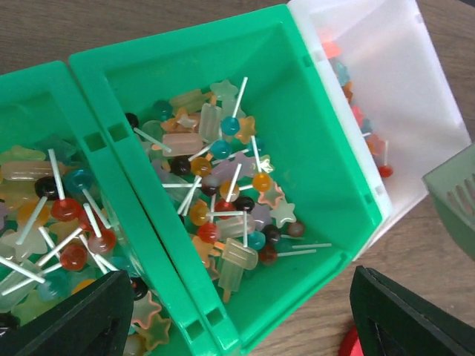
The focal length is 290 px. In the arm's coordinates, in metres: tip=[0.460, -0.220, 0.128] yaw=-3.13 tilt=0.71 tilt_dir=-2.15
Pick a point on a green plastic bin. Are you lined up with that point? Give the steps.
Green plastic bin: pixel (124, 77)
Going straight down, the gripper lands at: (207, 270)
Gap right in the picture ≈ -0.037 m
Gap up in the picture ≈ 0.088 m
Picture right, in the arm's axes = (cos(yaw), sin(yaw)) = (cos(-3.13), sin(-3.13)) = (-1.000, -0.012)
Picture up, in the arm's axes = (-sin(yaw), cos(yaw)) = (0.012, -1.000)
Move = gap right × picture right + gap up × picture up = -0.037 × (-1.000, -0.012) + 0.088 × (0.012, -1.000) = (0.038, -0.088) m
Goal = tip + move = (0.460, -0.220) + (0.038, -0.088) = (0.498, -0.308) m
Distance to move = √(0.038² + (-0.088)²) = 0.096 m
Lined up (within 0.02 m)? 0.096 ≥ 0.02, so no
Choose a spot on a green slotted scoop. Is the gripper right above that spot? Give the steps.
Green slotted scoop: pixel (450, 182)
Going straight down, the gripper lands at: (207, 270)
Gap right in the picture ≈ 0.162 m
Gap up in the picture ≈ 0.044 m
Picture right, in the arm's axes = (cos(yaw), sin(yaw)) = (cos(-3.13), sin(-3.13)) = (-1.000, -0.012)
Picture up, in the arm's axes = (-sin(yaw), cos(yaw)) = (0.012, -1.000)
Move = gap right × picture right + gap up × picture up = 0.162 × (-1.000, -0.012) + 0.044 × (0.012, -1.000) = (-0.161, -0.046) m
Goal = tip + move = (0.460, -0.220) + (-0.161, -0.046) = (0.299, -0.266) m
Distance to move = √((-0.161)² + (-0.046)²) = 0.167 m
Lined up (within 0.02 m)? 0.167 ≥ 0.02, so no
